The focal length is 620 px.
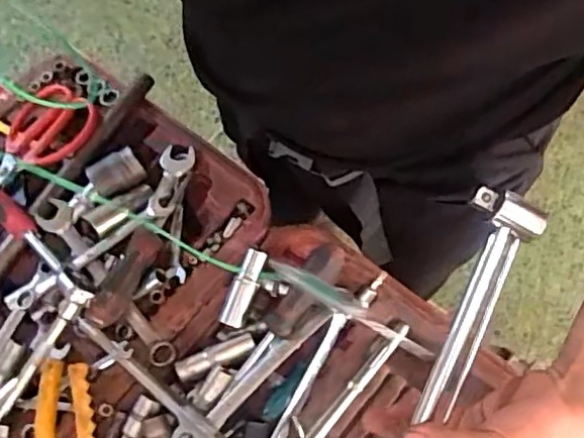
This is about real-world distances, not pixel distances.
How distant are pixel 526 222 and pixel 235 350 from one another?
30.8cm

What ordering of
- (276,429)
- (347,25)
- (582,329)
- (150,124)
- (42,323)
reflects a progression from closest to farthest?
(347,25)
(582,329)
(276,429)
(42,323)
(150,124)

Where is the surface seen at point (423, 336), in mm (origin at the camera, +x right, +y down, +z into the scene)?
(131, 117, 605)

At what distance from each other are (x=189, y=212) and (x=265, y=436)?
0.839 ft

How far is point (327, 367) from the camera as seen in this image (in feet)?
1.977

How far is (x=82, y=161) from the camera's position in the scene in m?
0.693

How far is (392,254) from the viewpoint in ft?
2.365

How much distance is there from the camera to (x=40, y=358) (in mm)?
593

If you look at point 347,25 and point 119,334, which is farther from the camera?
point 119,334

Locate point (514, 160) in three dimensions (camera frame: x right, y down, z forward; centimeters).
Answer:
(19.1, -4.9, 52.7)

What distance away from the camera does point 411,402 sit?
58.6 cm

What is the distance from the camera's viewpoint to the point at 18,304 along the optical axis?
0.629 meters

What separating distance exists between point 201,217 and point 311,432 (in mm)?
263

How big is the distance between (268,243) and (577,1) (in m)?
0.439

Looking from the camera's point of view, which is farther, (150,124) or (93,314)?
(150,124)

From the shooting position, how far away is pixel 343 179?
0.537 meters

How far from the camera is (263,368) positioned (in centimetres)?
58.9

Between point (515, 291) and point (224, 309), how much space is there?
952mm

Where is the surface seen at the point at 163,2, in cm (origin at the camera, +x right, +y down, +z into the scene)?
(-33.6, -57.0, 175.1)

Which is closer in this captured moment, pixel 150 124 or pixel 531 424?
pixel 531 424

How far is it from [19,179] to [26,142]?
4.3cm

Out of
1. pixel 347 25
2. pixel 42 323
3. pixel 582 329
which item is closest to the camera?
pixel 347 25

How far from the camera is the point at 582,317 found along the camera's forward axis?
1.347ft
